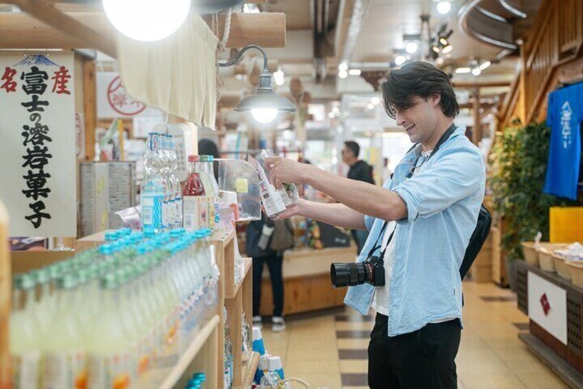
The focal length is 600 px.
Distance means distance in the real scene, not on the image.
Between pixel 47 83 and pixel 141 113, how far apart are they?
323 centimetres

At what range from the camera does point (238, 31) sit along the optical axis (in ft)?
9.57

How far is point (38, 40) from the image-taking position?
101 inches

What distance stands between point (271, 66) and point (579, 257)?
4533 millimetres

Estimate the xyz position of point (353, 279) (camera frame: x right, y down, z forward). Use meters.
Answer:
(0.24, 0.33, 2.36)

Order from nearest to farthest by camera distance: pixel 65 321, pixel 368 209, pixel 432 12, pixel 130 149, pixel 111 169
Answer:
pixel 65 321
pixel 368 209
pixel 111 169
pixel 432 12
pixel 130 149

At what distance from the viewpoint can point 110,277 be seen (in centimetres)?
117

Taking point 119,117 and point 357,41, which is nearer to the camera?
point 119,117

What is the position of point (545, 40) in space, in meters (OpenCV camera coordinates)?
(3.04, -1.84, 7.22)

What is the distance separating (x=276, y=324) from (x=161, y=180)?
4.48 metres

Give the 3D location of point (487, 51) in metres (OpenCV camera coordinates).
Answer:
(3.20, -2.34, 9.85)

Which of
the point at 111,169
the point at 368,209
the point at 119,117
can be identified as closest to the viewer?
the point at 368,209

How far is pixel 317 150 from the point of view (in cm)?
2033

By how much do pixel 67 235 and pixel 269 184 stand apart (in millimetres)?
1071

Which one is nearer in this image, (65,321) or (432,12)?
(65,321)

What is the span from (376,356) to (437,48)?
6.29m

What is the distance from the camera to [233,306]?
254 centimetres

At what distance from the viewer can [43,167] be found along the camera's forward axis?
9.02ft

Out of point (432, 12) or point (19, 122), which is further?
point (432, 12)

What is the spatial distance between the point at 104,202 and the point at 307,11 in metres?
7.19

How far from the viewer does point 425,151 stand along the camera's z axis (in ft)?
8.00

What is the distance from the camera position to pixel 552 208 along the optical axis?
19.3 ft

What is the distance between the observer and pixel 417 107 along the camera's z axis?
2262 millimetres
